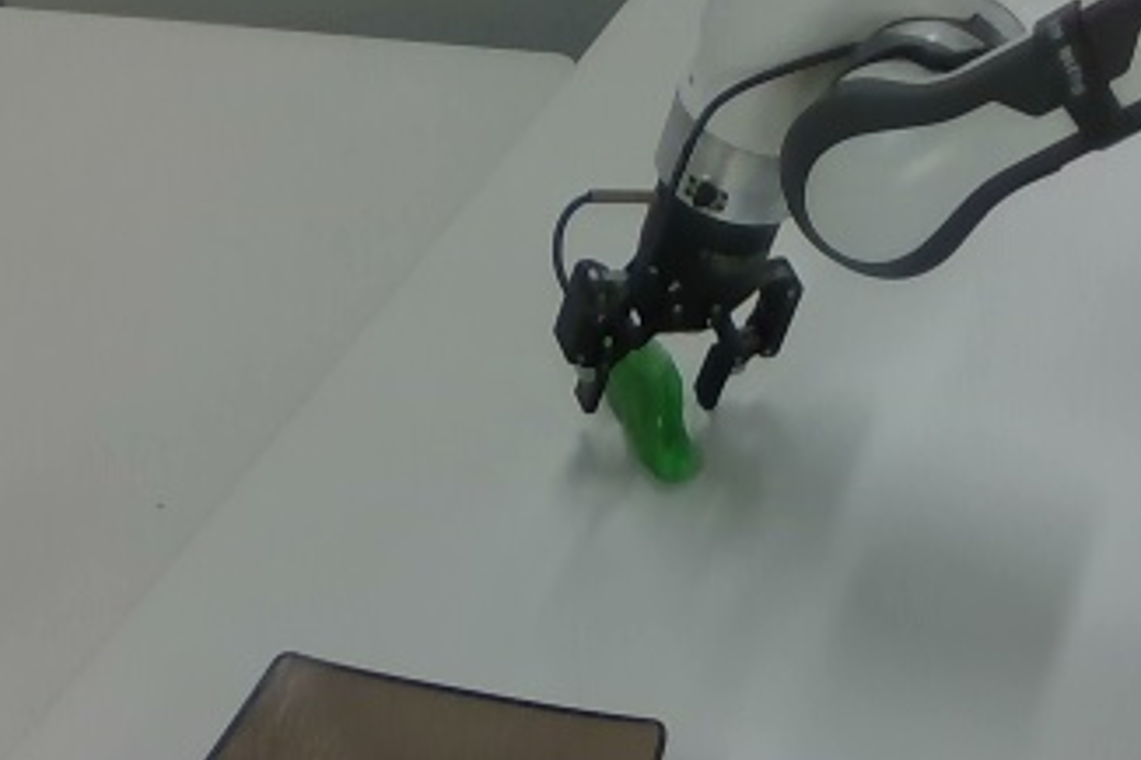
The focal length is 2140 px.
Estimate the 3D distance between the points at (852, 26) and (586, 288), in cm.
22.7
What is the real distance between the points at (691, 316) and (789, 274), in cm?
6.5
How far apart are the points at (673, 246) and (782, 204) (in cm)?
6.8
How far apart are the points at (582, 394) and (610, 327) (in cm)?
4.5
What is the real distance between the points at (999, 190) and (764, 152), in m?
0.164
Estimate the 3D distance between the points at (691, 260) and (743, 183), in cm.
6.5
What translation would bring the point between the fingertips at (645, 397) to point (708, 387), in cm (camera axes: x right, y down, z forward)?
4.0, -0.7, 0.6
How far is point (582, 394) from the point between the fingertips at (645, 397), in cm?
5.0
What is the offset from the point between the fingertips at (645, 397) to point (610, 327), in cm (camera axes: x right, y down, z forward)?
-2.3, -3.9, -4.6
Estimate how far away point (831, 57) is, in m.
1.100
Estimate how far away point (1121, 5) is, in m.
0.955
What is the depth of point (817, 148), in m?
1.034
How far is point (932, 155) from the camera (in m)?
1.009
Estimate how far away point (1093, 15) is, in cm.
96.4
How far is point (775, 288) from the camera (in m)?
1.279
